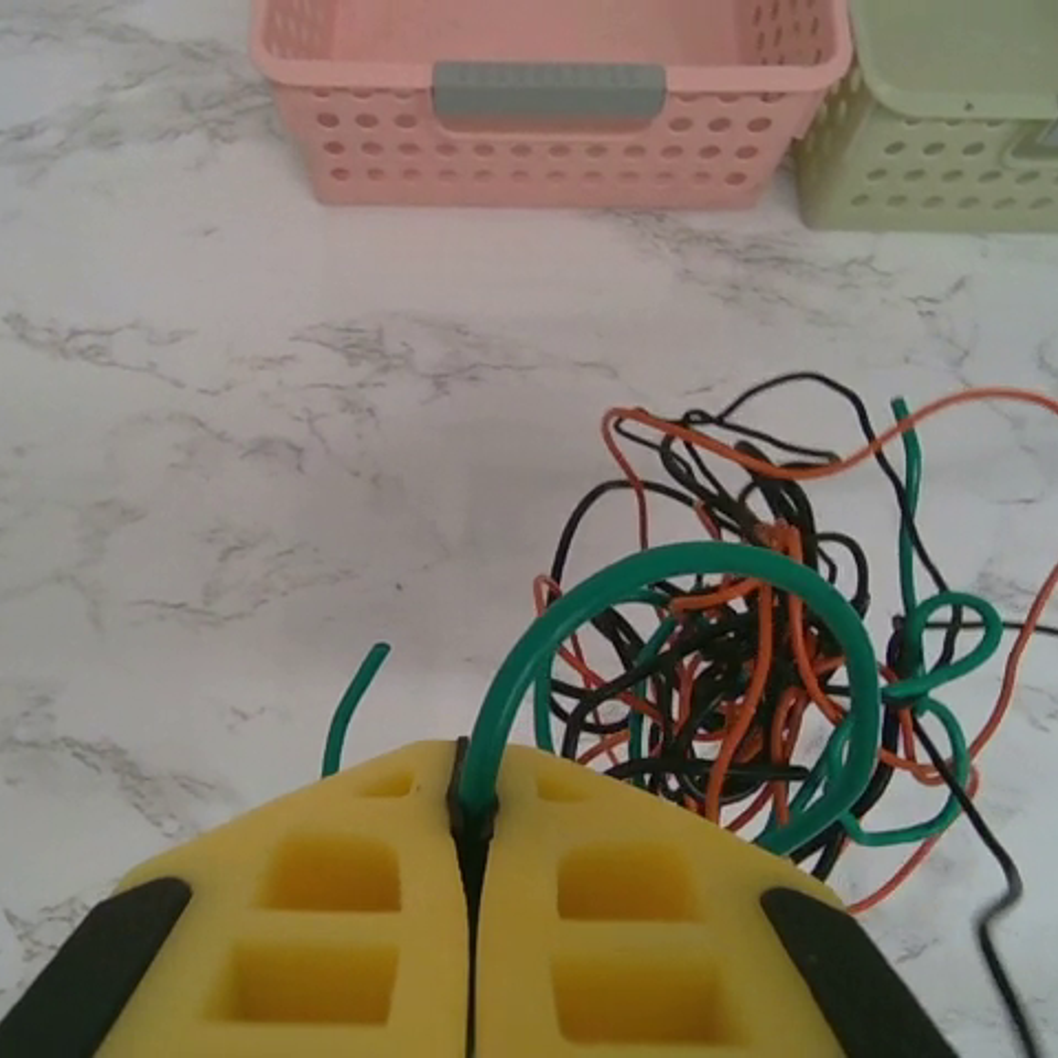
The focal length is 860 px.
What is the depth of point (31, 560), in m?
0.322
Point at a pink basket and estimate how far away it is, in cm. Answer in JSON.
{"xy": [655, 104], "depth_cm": 29.5}
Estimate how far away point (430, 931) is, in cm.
6.0
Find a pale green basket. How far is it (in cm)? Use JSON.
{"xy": [984, 115], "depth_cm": 28.8}
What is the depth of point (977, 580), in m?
0.319
